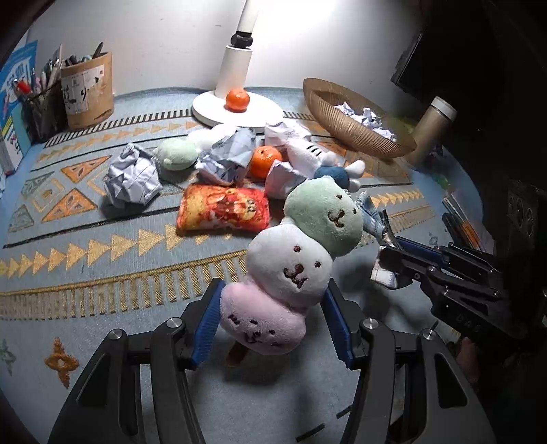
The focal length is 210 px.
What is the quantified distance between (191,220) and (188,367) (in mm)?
128

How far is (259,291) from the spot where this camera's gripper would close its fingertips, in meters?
0.027

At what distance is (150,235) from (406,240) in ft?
0.760

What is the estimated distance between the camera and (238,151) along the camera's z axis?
18.6cm

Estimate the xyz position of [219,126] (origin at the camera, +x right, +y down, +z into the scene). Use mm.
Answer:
(-65, -129, 239)

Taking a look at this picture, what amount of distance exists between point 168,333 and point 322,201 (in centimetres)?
9.5

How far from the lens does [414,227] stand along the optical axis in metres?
0.283

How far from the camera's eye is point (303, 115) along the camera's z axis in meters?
0.389

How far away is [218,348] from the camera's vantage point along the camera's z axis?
13.1 centimetres

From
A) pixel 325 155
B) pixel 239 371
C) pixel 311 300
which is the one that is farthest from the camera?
pixel 325 155

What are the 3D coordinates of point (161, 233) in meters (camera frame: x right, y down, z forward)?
(-0.098, 0.005, 0.169)

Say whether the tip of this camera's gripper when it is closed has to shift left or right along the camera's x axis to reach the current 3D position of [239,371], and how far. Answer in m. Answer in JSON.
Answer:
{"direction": "left", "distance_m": 0.023}

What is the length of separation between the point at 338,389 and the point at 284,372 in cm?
5.2

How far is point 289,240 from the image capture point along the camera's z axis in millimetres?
104

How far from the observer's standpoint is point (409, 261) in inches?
5.42

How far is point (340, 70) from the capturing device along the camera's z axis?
39.2 cm

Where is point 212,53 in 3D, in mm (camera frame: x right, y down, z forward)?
(-111, -330, 281)

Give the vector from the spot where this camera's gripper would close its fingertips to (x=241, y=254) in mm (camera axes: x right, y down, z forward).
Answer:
(-26, -12, 50)

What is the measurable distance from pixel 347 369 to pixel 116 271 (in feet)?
0.694

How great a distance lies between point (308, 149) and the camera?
0.203 meters

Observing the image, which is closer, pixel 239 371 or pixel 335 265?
pixel 239 371

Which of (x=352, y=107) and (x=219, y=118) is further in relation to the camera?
(x=352, y=107)

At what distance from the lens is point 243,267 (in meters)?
0.174

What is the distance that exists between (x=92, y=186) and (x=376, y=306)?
1.099 feet

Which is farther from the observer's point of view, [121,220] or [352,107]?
[352,107]

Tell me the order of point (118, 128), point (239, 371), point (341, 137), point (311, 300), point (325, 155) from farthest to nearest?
1. point (341, 137)
2. point (118, 128)
3. point (325, 155)
4. point (239, 371)
5. point (311, 300)

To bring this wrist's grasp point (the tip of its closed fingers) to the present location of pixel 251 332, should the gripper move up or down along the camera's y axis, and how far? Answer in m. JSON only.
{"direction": "down", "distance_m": 0.019}
